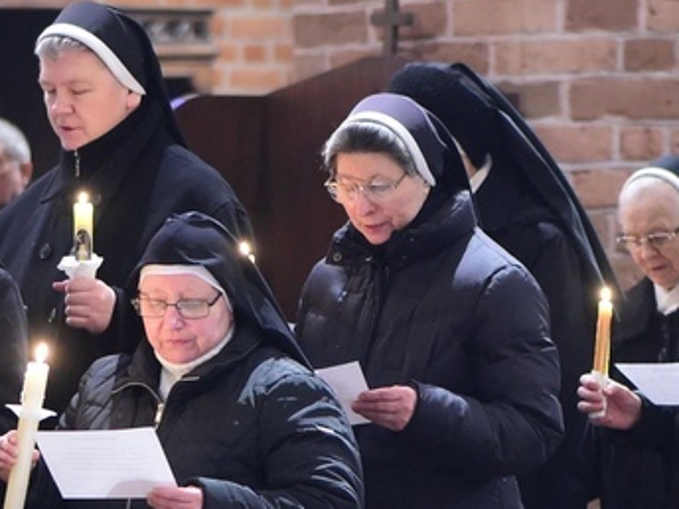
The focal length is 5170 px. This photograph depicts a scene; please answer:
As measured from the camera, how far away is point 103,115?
419 inches

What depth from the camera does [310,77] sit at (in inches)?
556

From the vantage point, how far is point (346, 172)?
33.1 feet

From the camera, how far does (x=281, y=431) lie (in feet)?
29.0

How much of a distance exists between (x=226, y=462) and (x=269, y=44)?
18.1 metres

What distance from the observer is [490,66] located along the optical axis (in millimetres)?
13908

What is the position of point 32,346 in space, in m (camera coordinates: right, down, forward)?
(-0.63, 0.19, 10.64)

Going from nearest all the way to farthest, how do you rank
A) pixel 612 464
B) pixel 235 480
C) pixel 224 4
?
pixel 235 480, pixel 612 464, pixel 224 4

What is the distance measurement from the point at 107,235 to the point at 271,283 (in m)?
3.39

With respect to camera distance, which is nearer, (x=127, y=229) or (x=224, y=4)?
(x=127, y=229)

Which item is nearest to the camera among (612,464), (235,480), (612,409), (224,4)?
(235,480)

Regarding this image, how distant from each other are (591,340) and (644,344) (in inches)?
48.6

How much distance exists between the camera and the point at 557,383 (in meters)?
10.1

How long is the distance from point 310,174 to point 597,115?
0.84 meters

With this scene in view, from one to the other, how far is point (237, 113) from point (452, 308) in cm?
446

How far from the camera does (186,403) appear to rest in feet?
29.4

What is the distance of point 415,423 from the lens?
9.53 meters

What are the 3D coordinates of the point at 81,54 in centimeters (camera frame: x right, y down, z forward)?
(-53, -41, 1058)

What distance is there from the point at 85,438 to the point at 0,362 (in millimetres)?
1183

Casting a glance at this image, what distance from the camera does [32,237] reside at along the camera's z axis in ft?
35.9

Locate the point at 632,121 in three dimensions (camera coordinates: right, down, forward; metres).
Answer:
(0.78, -0.36, 13.83)

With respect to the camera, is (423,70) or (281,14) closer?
(423,70)
